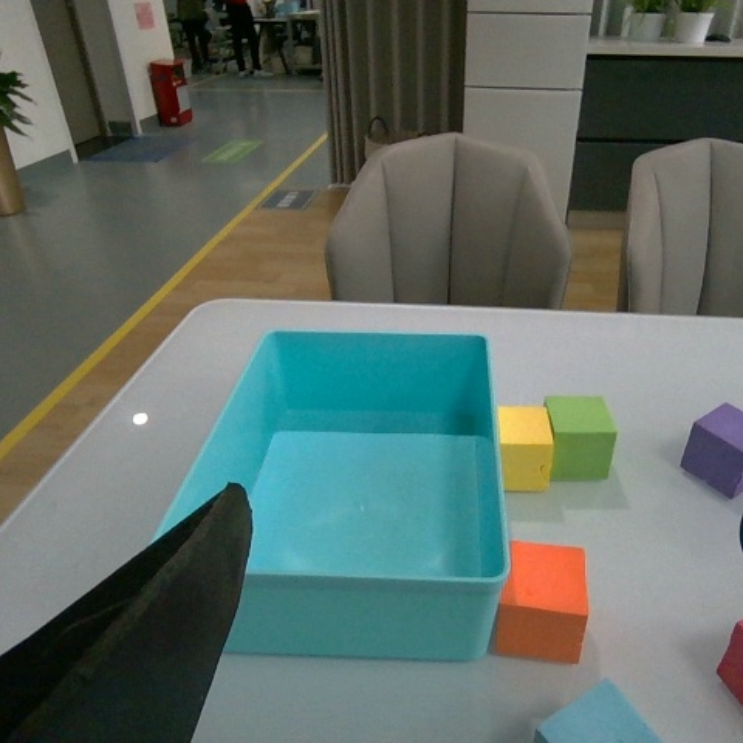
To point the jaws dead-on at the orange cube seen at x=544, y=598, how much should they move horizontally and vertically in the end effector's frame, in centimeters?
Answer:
6.5 right / 26.8 down
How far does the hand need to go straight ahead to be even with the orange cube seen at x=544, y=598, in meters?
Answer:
0.210
